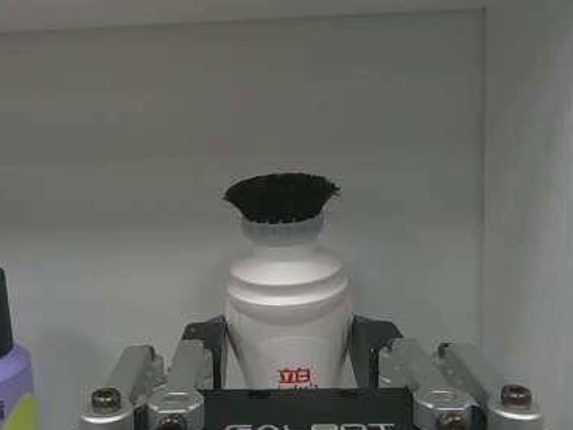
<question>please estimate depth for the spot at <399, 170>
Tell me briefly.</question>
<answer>The z-distance from the camera to the spot at <399, 170> is 249 mm.</answer>
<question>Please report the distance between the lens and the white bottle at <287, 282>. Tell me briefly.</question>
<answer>The z-distance from the camera to the white bottle at <287, 282> is 200 mm.</answer>
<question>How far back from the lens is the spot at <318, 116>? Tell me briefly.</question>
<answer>The spot at <318, 116> has a depth from the camera of 246 mm.</answer>
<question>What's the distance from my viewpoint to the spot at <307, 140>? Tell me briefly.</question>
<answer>The camera sees the spot at <307, 140> at a depth of 248 mm.</answer>
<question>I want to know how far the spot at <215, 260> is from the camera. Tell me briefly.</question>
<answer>The spot at <215, 260> is at a depth of 257 mm.</answer>
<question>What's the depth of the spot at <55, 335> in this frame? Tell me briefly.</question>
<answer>Looking through the camera, the spot at <55, 335> is about 264 mm away.</answer>
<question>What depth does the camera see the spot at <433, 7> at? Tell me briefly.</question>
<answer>Looking through the camera, the spot at <433, 7> is about 226 mm away.</answer>
